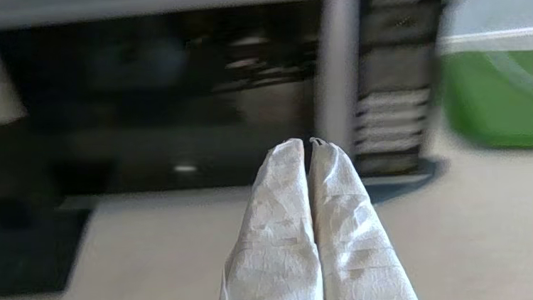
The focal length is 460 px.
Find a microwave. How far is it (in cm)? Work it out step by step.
Pixel: (203, 42)
Edge pixels: (2, 66), (434, 48)
Size in pixels = sqrt((434 - 2)^2 + (66 - 48)^2) = 432 px
Physical size: about 45.3 cm
Distance from the camera = focal length * physical size / size in pixels = 460 * 45.3 / 432 = 48.2 cm
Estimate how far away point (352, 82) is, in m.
0.50
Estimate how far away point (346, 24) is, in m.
0.46
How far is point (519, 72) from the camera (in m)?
0.75
